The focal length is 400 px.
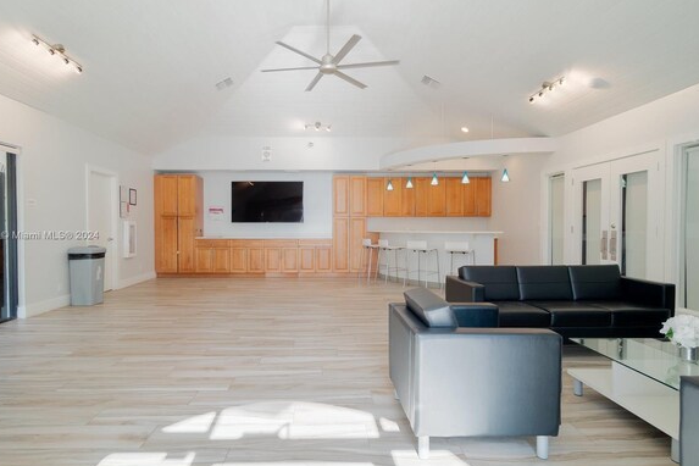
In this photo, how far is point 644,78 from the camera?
15.8 ft

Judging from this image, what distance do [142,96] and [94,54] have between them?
1548 millimetres

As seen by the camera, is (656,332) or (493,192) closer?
(656,332)

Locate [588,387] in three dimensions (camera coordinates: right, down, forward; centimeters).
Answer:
(176, 114, 305)

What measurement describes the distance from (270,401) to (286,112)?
22.5 ft

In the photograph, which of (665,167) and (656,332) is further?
(665,167)

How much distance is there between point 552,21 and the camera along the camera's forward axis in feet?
14.7

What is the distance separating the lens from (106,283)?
7282mm

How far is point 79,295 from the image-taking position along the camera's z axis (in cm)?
598

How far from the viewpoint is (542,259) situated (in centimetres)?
761

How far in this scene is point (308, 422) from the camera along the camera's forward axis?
97.0 inches

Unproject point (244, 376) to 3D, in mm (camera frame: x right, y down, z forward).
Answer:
(-848, 1156, 3222)

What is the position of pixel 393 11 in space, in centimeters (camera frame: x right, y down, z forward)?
(56, -286, 529)

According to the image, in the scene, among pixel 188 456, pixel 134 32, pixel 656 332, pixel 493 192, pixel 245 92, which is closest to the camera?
pixel 188 456

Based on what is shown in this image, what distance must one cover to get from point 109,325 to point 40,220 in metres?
1.98

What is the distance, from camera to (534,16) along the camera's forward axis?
14.8 feet

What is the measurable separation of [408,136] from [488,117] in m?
2.10

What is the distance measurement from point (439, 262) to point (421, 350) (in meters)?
6.24

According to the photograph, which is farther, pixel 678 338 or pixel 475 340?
pixel 678 338

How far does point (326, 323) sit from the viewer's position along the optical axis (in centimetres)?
504

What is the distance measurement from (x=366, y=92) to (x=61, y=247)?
19.2ft

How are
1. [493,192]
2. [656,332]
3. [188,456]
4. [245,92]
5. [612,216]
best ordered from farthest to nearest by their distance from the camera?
[493,192]
[245,92]
[612,216]
[656,332]
[188,456]

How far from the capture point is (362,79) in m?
7.56
